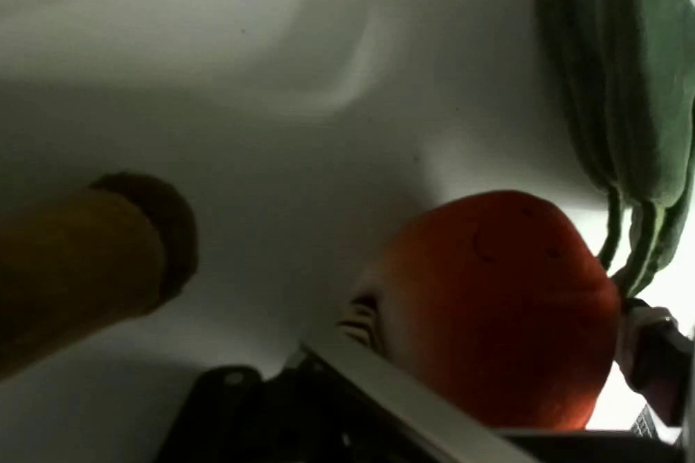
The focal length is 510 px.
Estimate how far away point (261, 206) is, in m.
0.14
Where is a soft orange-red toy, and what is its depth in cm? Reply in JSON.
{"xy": [487, 285], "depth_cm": 13.4}
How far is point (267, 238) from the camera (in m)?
0.14
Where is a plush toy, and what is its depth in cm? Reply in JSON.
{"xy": [72, 266], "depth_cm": 9.0}
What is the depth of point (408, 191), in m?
0.17
